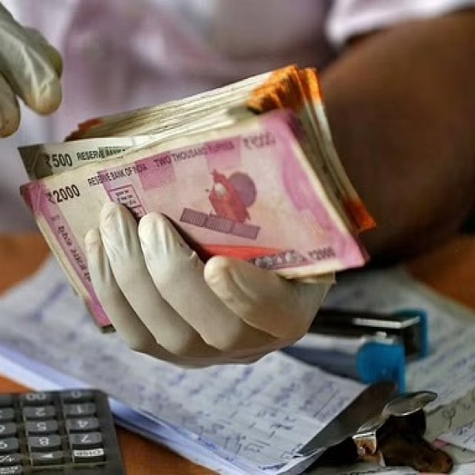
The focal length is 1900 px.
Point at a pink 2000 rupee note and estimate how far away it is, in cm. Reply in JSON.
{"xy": [207, 203], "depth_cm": 81.3}
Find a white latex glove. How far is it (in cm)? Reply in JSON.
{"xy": [191, 296], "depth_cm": 82.8}
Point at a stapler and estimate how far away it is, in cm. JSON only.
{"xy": [365, 343], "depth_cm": 96.1}
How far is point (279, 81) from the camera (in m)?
0.80
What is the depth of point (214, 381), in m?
0.96
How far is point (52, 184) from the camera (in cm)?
85.4
